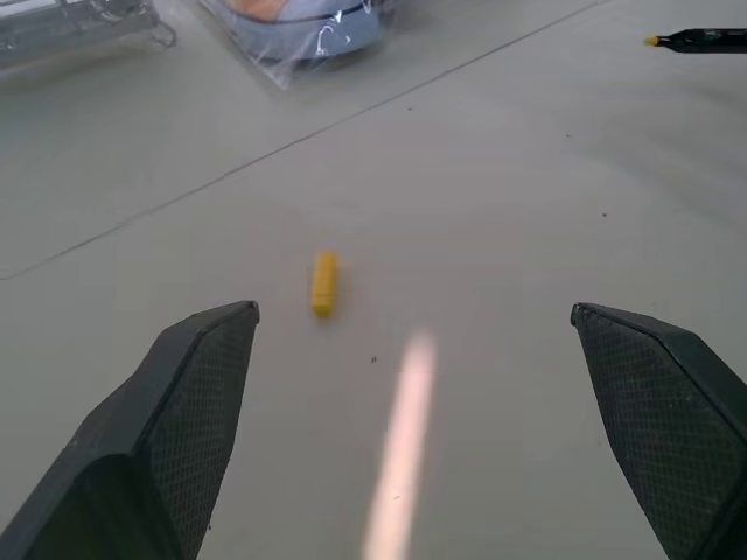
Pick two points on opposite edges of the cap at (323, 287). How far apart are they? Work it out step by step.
True size ≈ 3.4 cm
Edge pixels: (323, 318), (325, 251)
Size in pixels = sqrt((325 - 323)^2 + (318 - 251)^2) = 67 px
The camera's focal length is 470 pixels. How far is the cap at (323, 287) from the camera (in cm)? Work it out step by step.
Distance = focal length * true size / size in pixels = 470 * 3.4 / 67 = 23.9 cm
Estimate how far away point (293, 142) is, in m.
0.335
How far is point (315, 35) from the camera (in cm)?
39.0
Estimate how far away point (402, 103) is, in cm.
36.2
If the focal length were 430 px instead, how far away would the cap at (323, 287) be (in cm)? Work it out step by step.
Distance = focal length * true size / size in pixels = 430 * 3.4 / 67 = 21.8 cm
